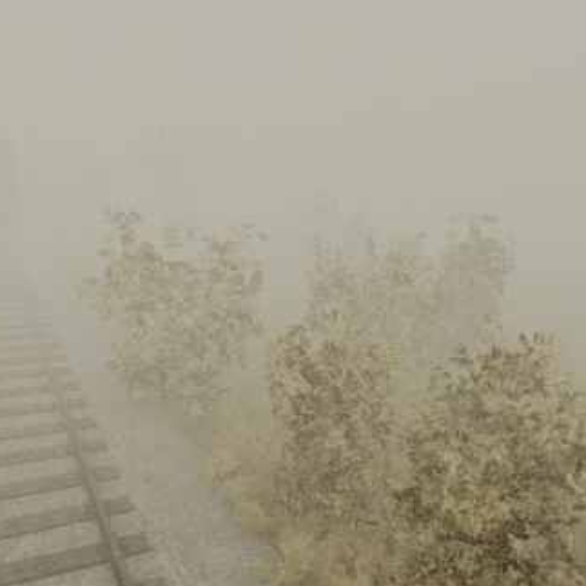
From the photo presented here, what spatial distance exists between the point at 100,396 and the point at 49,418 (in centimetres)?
146

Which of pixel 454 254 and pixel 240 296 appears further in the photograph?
pixel 454 254

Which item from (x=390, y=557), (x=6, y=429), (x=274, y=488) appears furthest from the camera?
(x=6, y=429)

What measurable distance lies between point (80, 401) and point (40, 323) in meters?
6.20

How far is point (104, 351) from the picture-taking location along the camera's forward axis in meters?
16.4

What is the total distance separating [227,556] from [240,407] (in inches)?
231

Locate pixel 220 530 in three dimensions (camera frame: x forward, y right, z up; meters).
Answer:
(8.45, -1.10, -3.62)

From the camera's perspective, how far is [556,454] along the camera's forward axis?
6.51 metres

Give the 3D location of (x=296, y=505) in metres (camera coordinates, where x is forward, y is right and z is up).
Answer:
(9.02, 0.06, -3.46)

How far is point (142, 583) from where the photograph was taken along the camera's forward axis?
22.9 ft

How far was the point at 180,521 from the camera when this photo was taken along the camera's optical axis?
8628 mm

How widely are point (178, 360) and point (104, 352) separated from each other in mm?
4495

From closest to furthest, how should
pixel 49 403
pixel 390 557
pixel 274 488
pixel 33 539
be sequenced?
1. pixel 33 539
2. pixel 390 557
3. pixel 274 488
4. pixel 49 403

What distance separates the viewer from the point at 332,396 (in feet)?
29.7

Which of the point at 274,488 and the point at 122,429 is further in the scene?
the point at 122,429

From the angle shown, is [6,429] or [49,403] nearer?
[6,429]

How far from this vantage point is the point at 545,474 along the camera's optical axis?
7700 mm

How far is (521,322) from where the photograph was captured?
23.7 metres
